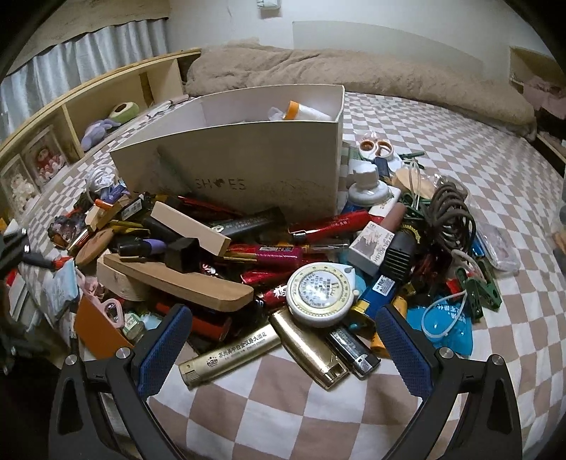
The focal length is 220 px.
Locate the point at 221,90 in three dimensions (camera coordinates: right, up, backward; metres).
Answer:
(-0.315, 0.755, -0.852)

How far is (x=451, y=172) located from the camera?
0.995 feet

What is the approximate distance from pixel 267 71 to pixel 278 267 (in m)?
1.059

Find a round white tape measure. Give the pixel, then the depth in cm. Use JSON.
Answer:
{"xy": [320, 293], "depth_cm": 15.5}

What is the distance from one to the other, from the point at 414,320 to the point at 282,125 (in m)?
0.187

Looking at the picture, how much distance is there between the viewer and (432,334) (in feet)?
0.405

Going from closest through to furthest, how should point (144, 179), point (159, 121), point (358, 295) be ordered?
1. point (358, 295)
2. point (144, 179)
3. point (159, 121)

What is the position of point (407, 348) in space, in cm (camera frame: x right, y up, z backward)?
(5.1, -4.4, -7.2)

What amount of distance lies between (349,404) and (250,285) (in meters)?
0.121

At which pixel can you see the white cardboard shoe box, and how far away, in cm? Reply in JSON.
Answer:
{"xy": [248, 170], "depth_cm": 20.0}

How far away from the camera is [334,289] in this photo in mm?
157

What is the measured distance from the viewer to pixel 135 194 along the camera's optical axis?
10.50 inches

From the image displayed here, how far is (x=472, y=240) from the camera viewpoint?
13.9 cm

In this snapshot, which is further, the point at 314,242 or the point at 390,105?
the point at 390,105

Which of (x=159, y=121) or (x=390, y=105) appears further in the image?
(x=390, y=105)

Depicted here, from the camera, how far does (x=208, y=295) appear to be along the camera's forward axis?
0.128 metres

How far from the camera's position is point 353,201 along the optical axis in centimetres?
24.1

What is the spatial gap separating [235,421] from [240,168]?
0.216 metres

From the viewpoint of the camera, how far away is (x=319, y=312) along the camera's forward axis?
0.478 ft

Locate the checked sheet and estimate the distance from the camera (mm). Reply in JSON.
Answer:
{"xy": [283, 406], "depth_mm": 117}
